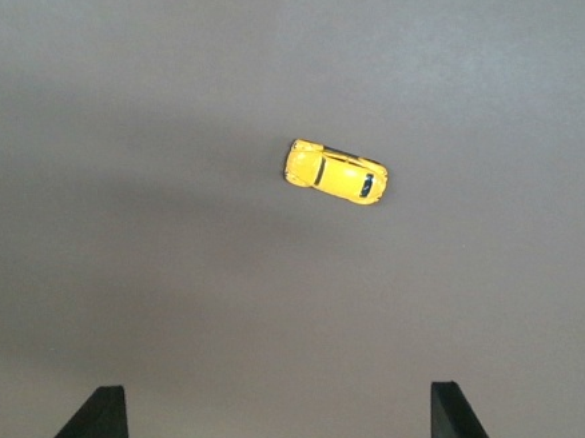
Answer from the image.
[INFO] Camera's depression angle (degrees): 75 degrees
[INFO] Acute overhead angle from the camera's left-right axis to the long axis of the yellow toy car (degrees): 17 degrees
